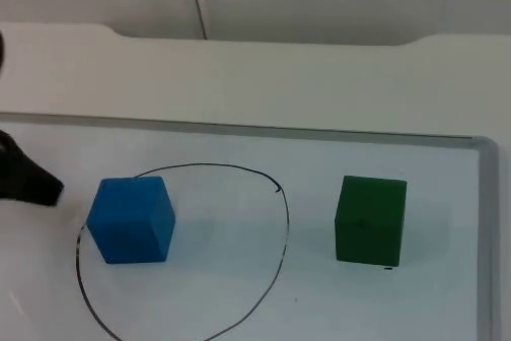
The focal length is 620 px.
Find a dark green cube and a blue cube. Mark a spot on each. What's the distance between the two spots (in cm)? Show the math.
Dark green cube: at (370, 210), depth ≈ 45.6 cm
Blue cube: at (132, 219), depth ≈ 46.5 cm
Gap in the image plane ≈ 17.8 cm
Depth gap = 46.5 − 45.6 = 0.9 cm
Distance = √(gap in the image plane² + depth gap²) = √(17.8² + 0.9²) = 17.8 cm
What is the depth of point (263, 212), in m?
0.536
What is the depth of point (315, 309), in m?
0.463
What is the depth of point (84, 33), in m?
0.778
